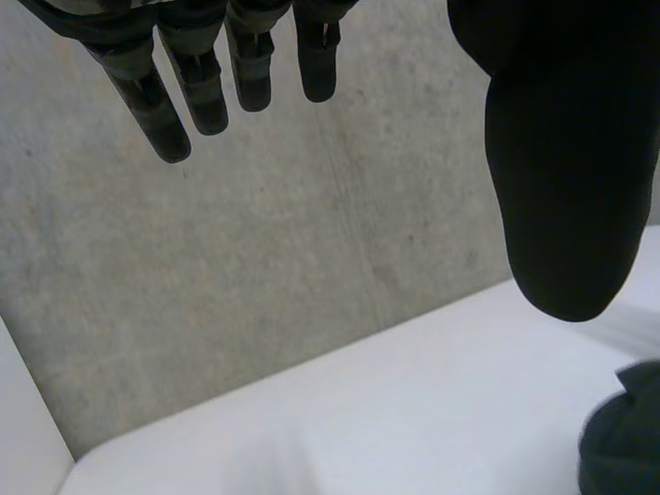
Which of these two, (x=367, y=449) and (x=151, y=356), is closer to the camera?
(x=367, y=449)

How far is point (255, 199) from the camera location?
2.223 feet

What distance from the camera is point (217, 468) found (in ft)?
1.67

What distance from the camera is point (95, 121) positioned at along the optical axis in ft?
1.98

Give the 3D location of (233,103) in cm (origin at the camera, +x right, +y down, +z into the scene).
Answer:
(-15.6, -23.6, 64.6)

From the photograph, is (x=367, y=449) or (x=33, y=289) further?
(x=33, y=289)

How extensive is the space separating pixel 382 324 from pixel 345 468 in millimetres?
349

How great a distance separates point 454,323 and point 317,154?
38.0 centimetres

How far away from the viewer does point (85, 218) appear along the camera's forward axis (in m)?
0.62

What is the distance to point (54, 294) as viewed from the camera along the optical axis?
0.62m

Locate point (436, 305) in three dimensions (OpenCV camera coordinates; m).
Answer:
(0.207, 0.108, 0.793)

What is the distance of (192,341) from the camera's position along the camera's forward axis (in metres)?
0.68

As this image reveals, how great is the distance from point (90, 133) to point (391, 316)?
1.932 feet

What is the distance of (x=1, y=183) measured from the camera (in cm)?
58.3

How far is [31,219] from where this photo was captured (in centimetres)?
59.9

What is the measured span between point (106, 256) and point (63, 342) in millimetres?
154

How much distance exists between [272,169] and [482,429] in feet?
1.59

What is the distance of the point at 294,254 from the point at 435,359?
11.40 inches

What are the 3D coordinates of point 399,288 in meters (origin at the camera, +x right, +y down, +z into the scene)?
(0.130, 0.071, 0.769)

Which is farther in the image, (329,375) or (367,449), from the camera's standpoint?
(329,375)

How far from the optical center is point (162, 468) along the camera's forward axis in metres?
0.55
